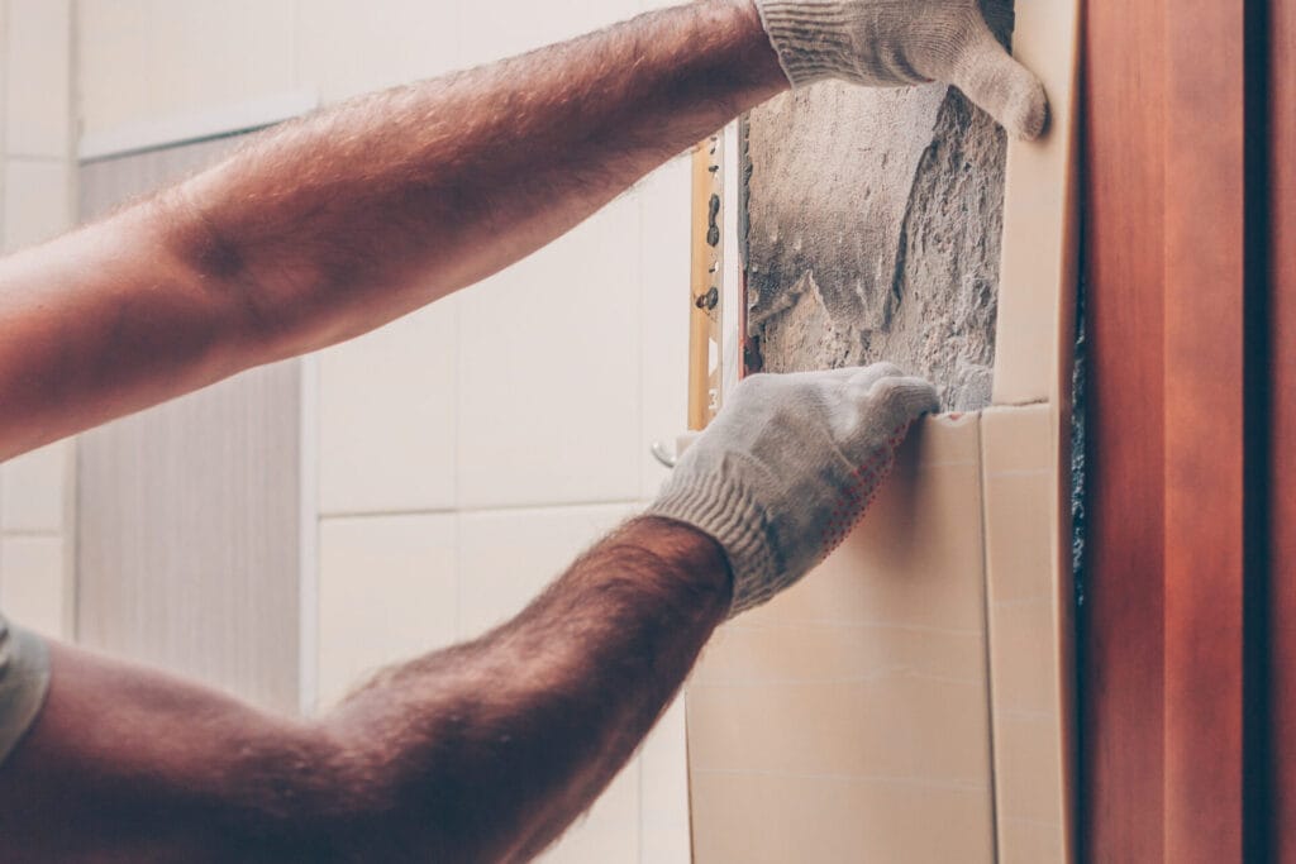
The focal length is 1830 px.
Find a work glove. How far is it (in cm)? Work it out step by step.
Pixel: (792, 469)
Edges: (711, 536), (901, 376)
Size in the image = sqrt((901 - 711)^2 + (536 - 376)^2) = 248 px
Actual size ≈ 15.1 cm
Distance from the camera = focal length * actual size / size in the image = 1830 * 15.1 / 248 = 111.4 cm
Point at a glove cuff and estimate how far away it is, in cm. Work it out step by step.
Pixel: (727, 531)
Edges: (687, 485), (773, 593)
Size in the image = sqrt((773 - 687)^2 + (593 - 485)^2) = 138 px
Actual size ≈ 8.4 cm
Distance from the camera = focal length * actual size / size in the image = 1830 * 8.4 / 138 = 111.4 cm
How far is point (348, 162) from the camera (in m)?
1.138
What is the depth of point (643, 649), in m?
1.055
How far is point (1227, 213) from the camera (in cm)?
99.5
